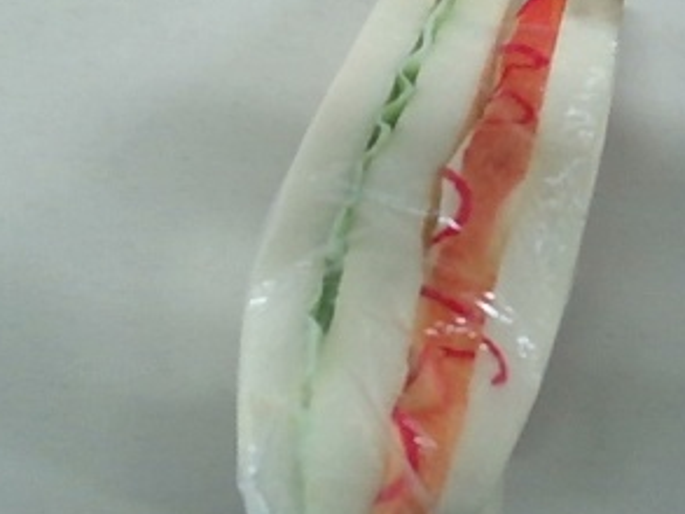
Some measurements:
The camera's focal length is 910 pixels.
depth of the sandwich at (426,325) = 13.0 centimetres
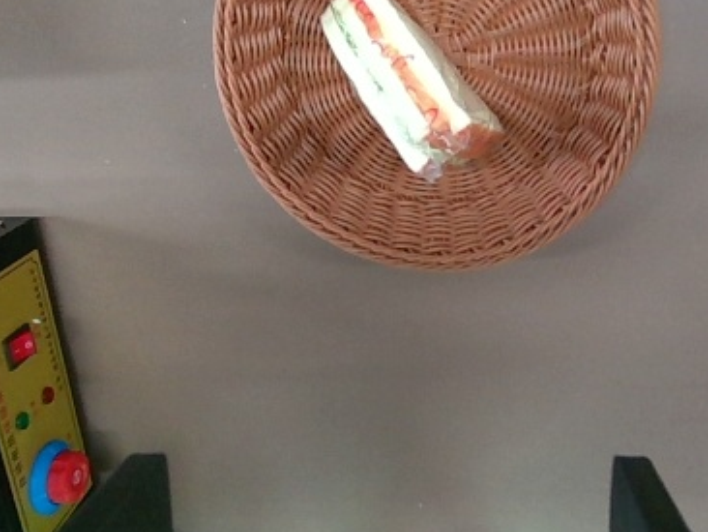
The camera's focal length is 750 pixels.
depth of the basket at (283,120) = 54.6 centimetres
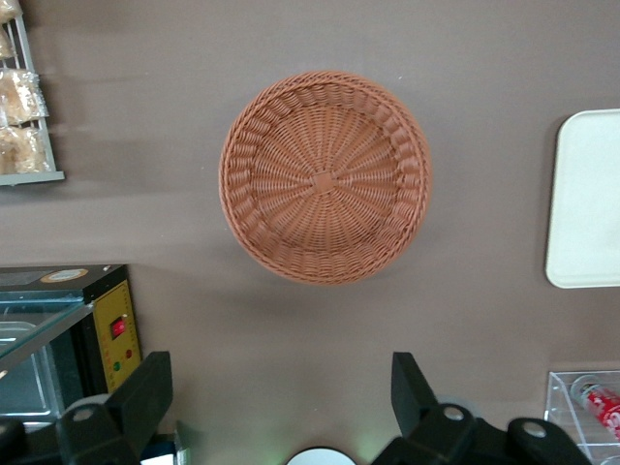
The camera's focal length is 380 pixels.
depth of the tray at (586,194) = 56.0 centimetres
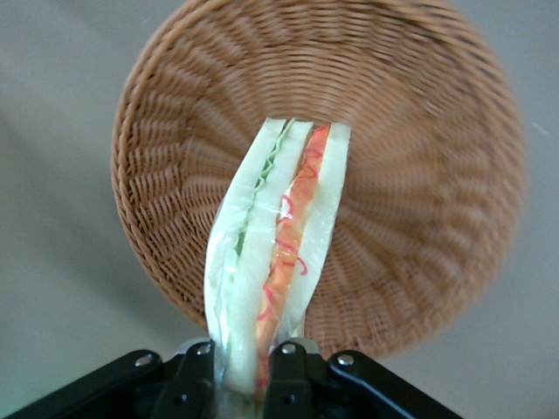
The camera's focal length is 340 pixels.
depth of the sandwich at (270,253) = 13.6 centimetres
